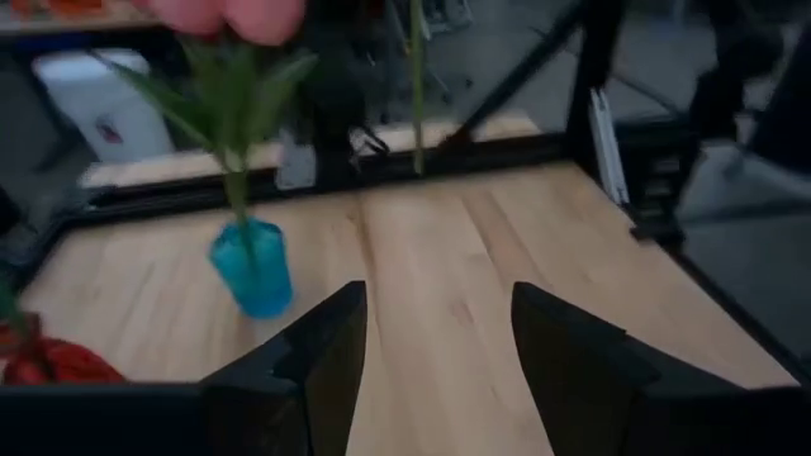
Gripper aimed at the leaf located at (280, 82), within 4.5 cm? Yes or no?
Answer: no
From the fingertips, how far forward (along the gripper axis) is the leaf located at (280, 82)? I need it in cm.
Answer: roughly 18.1 cm
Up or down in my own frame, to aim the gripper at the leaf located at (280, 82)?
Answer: up
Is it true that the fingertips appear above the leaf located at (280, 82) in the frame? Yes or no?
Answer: no
